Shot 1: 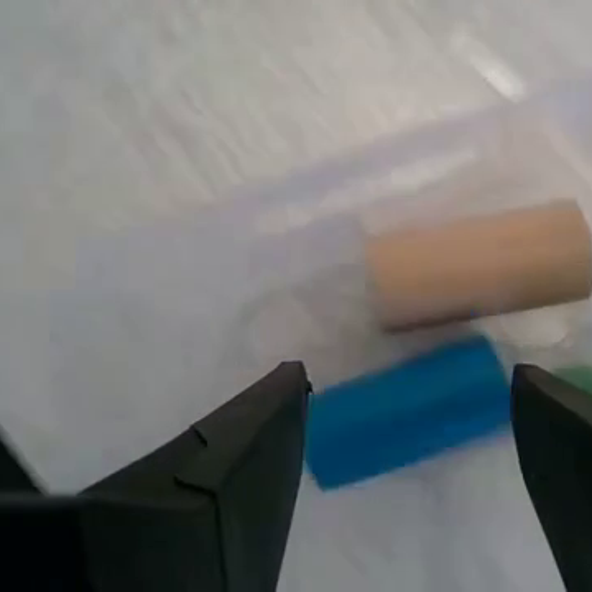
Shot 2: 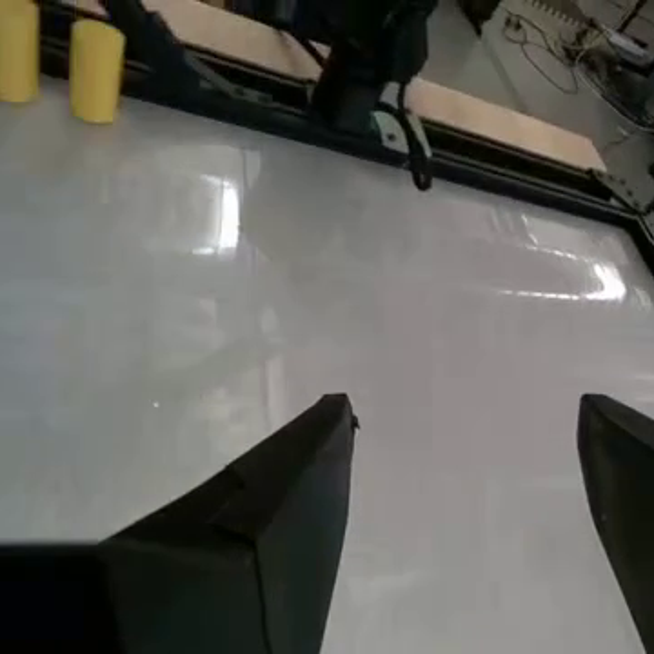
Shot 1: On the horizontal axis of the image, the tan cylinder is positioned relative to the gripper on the right.
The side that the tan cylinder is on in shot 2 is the left.
